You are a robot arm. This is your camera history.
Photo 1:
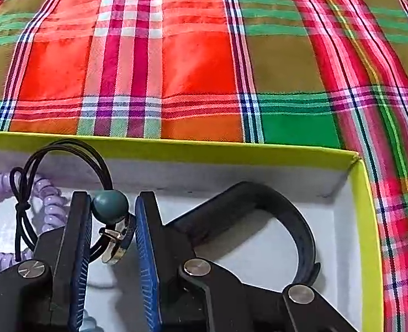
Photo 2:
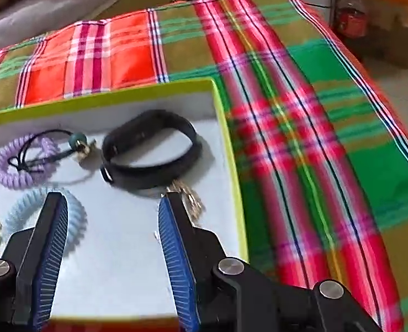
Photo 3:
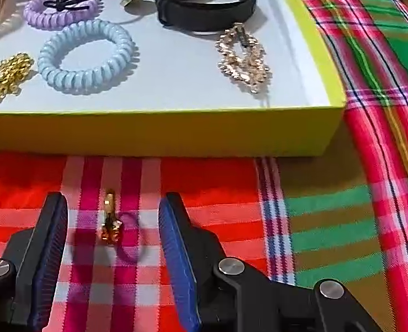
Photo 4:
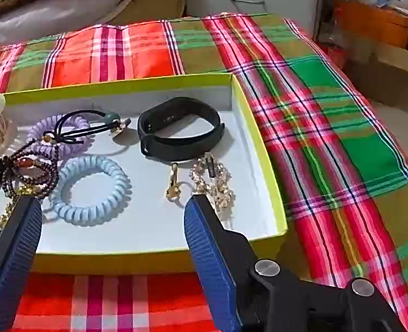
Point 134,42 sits 35.1 centimeters from the camera.
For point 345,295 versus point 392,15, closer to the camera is point 345,295.
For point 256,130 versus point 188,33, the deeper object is point 188,33.
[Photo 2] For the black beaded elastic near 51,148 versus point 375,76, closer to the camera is the black beaded elastic near 51,148.
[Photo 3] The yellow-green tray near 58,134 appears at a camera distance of 12.6 centimeters.
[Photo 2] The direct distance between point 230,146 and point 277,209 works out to 4.8 centimeters.
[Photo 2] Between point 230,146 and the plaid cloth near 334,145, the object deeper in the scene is the plaid cloth near 334,145.
